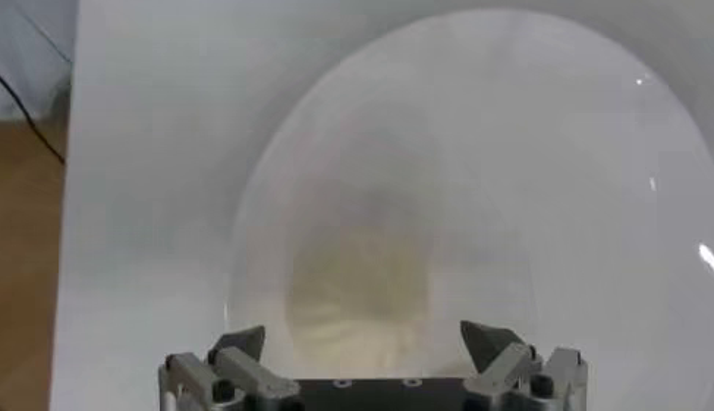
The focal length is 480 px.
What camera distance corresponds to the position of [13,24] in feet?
2.307

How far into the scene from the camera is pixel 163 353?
26.4 centimetres

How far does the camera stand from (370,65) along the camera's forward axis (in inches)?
10.29

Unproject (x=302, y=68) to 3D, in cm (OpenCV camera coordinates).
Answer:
(-3.1, -7.7, 27.4)

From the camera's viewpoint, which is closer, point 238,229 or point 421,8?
point 238,229

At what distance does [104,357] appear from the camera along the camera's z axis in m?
0.257

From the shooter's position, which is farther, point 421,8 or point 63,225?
point 421,8

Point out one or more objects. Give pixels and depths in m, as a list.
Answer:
- baozi [359,289]: 0.279 m

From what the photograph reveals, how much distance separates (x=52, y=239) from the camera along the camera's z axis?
0.891 meters

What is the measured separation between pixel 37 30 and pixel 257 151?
0.658 m

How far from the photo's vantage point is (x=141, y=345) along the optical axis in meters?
0.261

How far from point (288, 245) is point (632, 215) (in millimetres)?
220

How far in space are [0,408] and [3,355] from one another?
0.105 metres

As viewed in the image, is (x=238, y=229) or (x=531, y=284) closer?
(x=238, y=229)

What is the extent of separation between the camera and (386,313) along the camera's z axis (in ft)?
0.932

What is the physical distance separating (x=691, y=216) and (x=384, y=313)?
20.6 centimetres

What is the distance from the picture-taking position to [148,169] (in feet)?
0.850

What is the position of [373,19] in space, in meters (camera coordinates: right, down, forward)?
(0.009, -0.106, 0.281)
